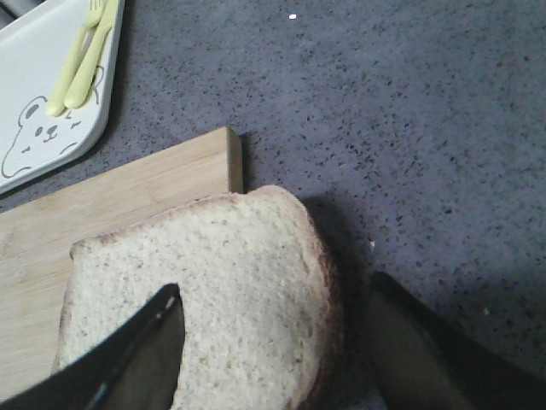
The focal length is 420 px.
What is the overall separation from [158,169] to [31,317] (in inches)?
4.38

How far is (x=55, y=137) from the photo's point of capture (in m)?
0.357

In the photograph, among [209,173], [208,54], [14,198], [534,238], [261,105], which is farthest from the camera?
[14,198]

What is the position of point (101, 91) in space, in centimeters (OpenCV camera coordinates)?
(-13.4, -8.2, 33.6)

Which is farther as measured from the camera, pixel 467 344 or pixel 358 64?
pixel 358 64

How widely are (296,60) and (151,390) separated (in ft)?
0.752

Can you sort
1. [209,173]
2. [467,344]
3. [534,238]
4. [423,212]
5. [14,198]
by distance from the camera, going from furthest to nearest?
[14,198], [209,173], [423,212], [534,238], [467,344]

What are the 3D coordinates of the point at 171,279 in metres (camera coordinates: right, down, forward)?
(-0.044, 0.038, 0.189)

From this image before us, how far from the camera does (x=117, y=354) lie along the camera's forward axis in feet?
0.261

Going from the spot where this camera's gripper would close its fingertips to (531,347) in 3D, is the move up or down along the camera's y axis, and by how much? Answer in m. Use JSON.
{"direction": "down", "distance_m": 0.021}

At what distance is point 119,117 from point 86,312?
0.179 metres

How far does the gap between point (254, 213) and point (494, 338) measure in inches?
4.08

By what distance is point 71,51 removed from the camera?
0.402m

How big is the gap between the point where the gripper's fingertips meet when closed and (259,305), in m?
0.050

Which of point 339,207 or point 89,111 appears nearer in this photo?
point 339,207

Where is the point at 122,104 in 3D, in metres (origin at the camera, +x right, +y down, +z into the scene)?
(-0.120, -0.073, 0.341)

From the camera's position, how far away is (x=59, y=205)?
28.2 centimetres

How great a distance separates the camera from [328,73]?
0.255 metres

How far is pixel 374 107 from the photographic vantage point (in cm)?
22.8

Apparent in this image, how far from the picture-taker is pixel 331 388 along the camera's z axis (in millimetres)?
171

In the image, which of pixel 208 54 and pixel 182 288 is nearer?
pixel 182 288

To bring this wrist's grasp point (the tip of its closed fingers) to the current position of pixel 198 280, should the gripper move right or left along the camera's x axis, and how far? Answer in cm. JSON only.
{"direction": "left", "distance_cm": 3.4}

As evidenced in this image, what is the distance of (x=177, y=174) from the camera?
0.245 meters

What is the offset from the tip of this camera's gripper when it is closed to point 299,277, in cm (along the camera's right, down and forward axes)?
(0.8, 0.0, 4.7)

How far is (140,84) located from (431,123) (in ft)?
0.775

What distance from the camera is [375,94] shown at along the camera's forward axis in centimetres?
23.1

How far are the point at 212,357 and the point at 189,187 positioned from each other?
0.334 ft
